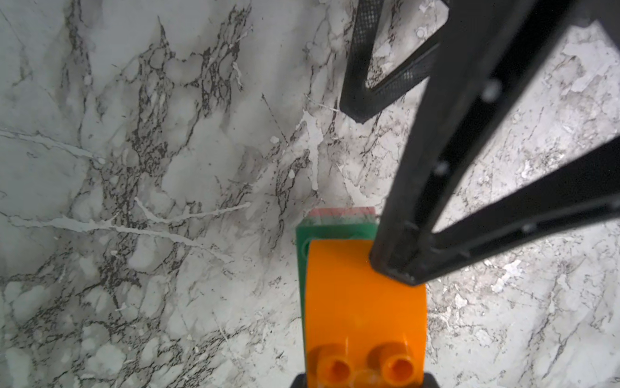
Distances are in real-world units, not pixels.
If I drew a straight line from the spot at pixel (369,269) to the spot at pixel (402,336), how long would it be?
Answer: 18 mm
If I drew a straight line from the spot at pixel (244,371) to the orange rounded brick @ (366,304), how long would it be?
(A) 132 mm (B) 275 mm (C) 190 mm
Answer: C
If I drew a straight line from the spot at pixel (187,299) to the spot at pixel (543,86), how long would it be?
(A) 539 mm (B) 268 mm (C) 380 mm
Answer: B
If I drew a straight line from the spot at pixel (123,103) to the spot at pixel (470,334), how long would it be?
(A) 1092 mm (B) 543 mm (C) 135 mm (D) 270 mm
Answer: D
